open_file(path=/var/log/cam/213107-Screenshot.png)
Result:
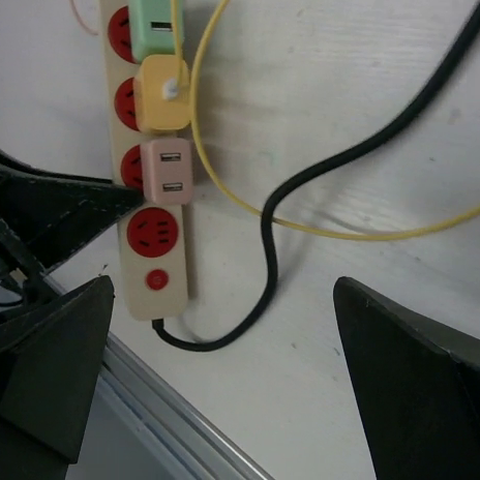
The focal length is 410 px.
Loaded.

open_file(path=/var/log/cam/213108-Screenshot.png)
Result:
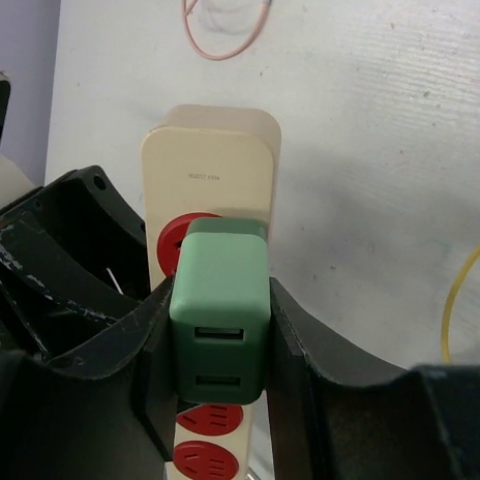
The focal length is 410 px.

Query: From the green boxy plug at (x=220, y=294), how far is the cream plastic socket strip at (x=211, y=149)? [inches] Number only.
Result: 1.8
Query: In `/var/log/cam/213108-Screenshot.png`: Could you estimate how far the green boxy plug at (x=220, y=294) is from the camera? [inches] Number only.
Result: 4.3
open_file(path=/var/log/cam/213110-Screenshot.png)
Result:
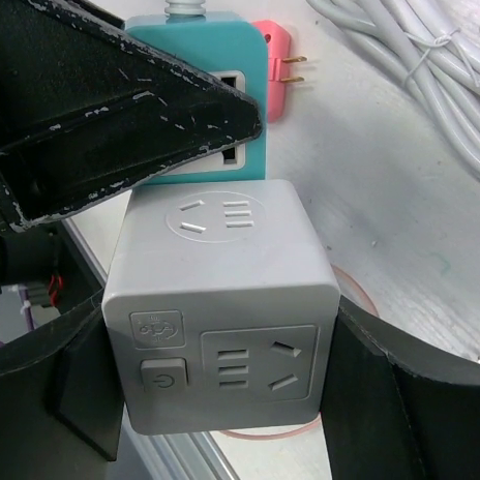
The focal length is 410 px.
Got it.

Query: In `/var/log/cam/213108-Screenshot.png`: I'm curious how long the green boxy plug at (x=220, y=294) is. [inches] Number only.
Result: 2.3
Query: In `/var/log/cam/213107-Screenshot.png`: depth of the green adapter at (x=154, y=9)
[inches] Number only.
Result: 8.9
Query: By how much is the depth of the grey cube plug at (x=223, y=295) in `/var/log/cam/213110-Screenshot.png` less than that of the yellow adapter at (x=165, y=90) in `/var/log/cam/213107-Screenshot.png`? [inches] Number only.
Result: 5.4
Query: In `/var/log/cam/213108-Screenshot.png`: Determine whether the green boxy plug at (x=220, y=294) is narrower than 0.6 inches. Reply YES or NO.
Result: NO
